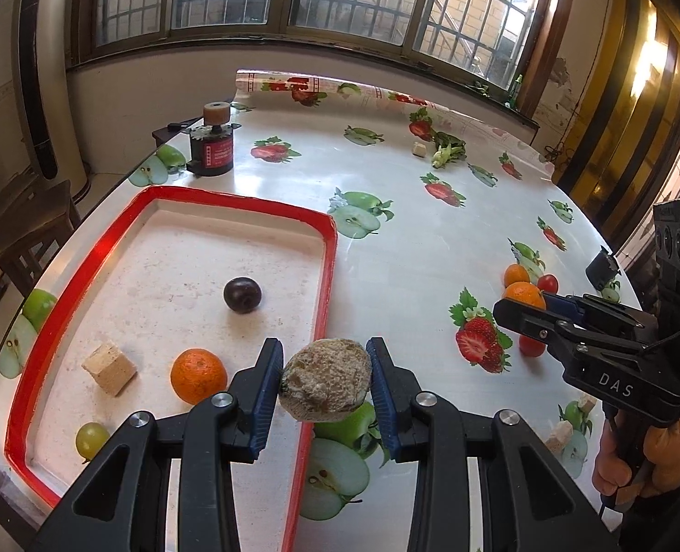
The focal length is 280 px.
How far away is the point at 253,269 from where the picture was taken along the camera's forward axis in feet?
0.784

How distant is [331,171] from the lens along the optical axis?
0.380 m

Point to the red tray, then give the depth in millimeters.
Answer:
(325, 293), 209 millimeters

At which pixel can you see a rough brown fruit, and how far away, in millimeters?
(324,380), 100 millimeters

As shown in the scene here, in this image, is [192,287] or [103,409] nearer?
[103,409]

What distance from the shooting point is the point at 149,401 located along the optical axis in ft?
0.478

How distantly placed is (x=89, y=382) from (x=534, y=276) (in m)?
0.508

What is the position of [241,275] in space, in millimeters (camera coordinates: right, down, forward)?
(-84, -1, 231)

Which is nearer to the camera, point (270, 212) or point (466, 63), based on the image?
point (270, 212)

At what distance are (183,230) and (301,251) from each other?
0.402 feet

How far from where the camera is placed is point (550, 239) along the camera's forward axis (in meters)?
0.431

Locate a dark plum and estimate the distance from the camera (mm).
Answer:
(242, 293), 197 mm

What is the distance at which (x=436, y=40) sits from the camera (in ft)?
3.381

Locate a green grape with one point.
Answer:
[91, 438]

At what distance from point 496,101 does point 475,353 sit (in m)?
1.457

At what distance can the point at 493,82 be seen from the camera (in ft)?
3.647

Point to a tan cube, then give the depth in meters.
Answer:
(108, 368), 0.129 meters

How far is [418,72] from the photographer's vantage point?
1.018 meters

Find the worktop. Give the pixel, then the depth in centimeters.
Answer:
(407, 256), 29.6 centimeters

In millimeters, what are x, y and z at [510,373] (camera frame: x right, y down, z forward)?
(166, 93, 227)

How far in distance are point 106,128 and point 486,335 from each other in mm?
2099

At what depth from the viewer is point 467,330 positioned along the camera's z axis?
25.0 cm

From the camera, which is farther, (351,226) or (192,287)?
(351,226)
